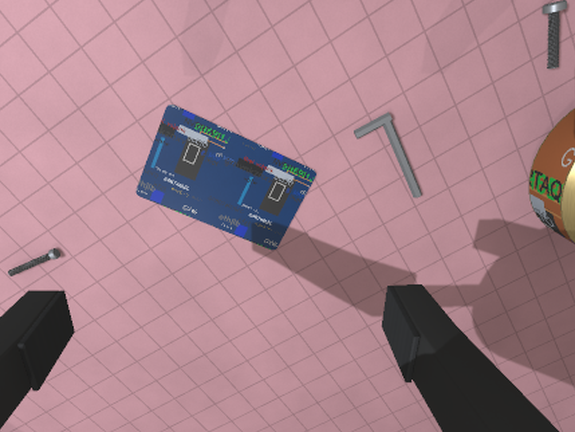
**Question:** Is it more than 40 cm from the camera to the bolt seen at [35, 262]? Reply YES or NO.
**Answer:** NO

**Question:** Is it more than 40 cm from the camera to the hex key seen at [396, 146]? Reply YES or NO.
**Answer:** NO

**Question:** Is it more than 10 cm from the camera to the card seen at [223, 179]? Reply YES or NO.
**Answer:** YES

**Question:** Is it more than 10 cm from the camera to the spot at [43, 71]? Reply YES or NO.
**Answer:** YES

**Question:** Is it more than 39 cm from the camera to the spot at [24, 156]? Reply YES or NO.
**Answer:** NO

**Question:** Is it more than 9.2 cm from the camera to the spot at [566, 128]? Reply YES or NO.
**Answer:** YES

